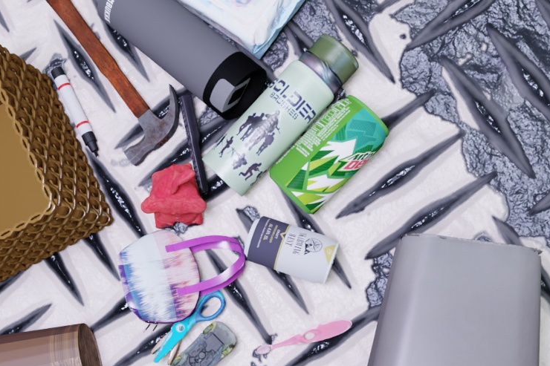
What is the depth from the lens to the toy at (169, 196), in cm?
91.5
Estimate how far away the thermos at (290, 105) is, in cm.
90.4
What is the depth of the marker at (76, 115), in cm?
99.9
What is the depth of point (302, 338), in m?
0.92
